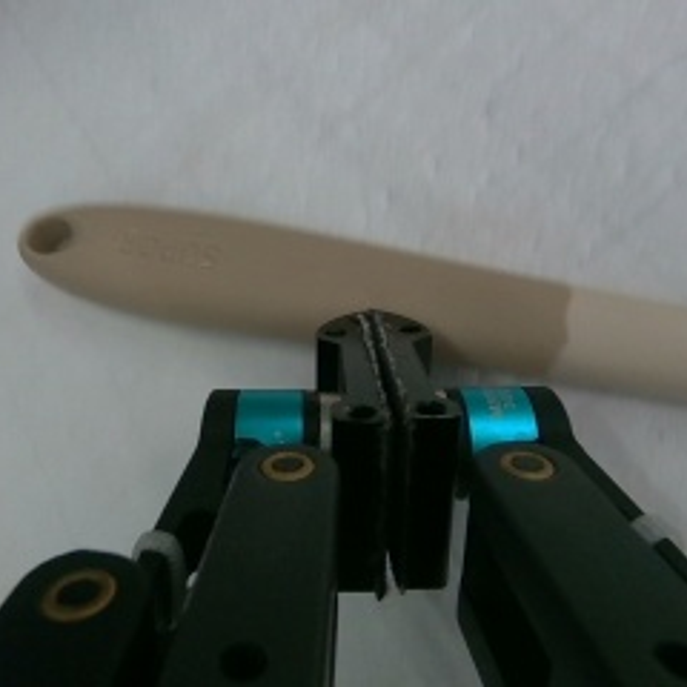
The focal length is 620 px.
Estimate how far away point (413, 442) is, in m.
0.073
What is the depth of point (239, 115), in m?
0.152
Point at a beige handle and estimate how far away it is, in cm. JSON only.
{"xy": [207, 270], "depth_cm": 11.2}
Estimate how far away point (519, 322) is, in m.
0.091
